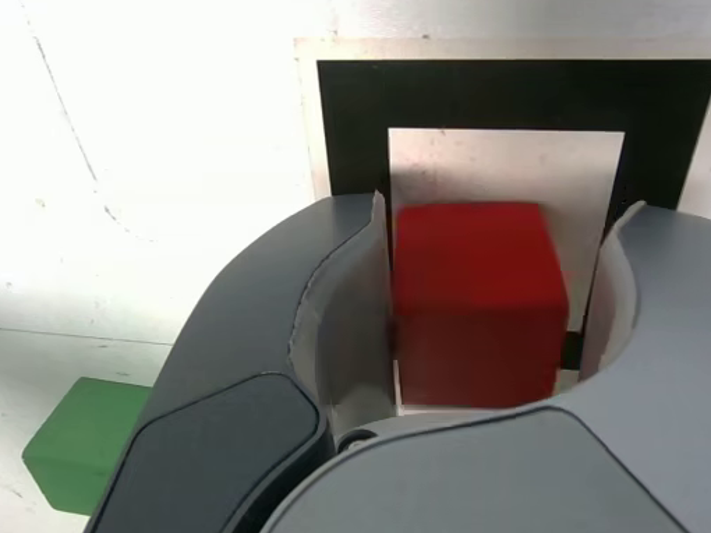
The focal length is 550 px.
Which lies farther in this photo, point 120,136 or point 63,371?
point 63,371

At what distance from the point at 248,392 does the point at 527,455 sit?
3.7 centimetres

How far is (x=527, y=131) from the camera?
0.140m

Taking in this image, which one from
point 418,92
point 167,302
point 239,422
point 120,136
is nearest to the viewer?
point 239,422

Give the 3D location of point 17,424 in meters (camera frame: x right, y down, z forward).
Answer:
(-0.168, 0.079, 0.278)

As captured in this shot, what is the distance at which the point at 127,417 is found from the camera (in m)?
0.227

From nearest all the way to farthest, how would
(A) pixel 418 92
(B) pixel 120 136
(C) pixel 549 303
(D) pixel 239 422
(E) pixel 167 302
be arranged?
(D) pixel 239 422, (C) pixel 549 303, (A) pixel 418 92, (B) pixel 120 136, (E) pixel 167 302

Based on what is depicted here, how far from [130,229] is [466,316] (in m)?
0.122

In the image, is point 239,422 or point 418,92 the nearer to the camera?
point 239,422

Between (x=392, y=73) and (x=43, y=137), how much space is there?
11.1cm

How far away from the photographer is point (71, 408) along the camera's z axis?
0.231 metres

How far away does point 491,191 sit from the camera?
15.2 cm

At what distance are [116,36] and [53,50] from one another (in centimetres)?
2.1

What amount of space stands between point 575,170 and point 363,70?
0.063 m

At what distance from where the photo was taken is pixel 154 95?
0.154 meters

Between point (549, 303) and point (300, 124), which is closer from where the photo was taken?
point (549, 303)

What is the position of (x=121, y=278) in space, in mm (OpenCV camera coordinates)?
(-85, 4, 202)

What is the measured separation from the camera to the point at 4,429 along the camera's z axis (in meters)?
0.283

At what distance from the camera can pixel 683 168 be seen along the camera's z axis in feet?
0.452

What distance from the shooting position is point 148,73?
0.151 meters

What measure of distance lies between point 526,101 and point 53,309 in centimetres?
19.2

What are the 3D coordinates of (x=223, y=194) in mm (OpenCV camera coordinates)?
(-41, -22, 170)

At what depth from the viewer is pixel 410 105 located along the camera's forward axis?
142mm
